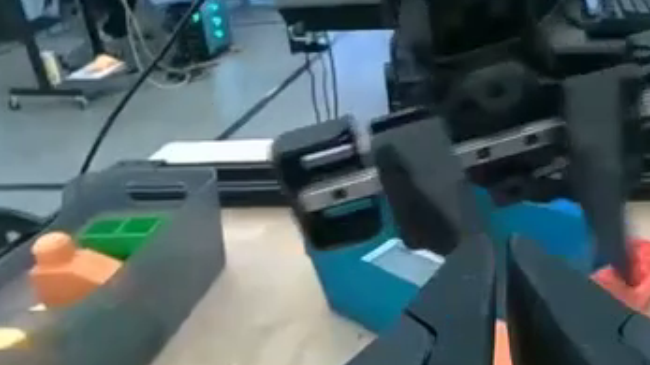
Prompt: If you measured from the camera, would point (544, 272) or point (147, 107) be closer?
Response: Point (544, 272).

Prompt: Distance of point (465, 51) from the lens, in m?
Response: 0.24 m.

Prompt: how far away is point (199, 102) from the camera in this shot
Give it in m.
Response: 4.05 m.

Prompt: What is the distance between point (147, 107) and point (32, 304), measured point to point, in m?
Response: 3.69 m.

Prompt: Estimate, in the real 3D scene, the distance from point (272, 79) to point (544, 272). Give it in m.
Response: 4.27 m.

Prompt: Tell me the distance from the viewpoint to point (32, 304). Give it in m.
Response: 0.54 m.

